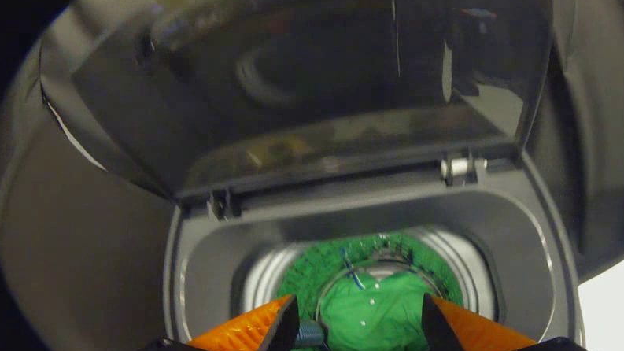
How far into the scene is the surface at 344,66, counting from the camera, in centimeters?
around 15.0 centimeters
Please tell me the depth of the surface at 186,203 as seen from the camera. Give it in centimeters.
around 25.6 centimeters
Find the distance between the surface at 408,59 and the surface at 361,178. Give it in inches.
around 5.0 inches
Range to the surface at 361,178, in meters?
around 0.228 meters
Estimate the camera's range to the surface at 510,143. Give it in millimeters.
around 178 millimeters
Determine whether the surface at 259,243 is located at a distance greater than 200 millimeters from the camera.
yes
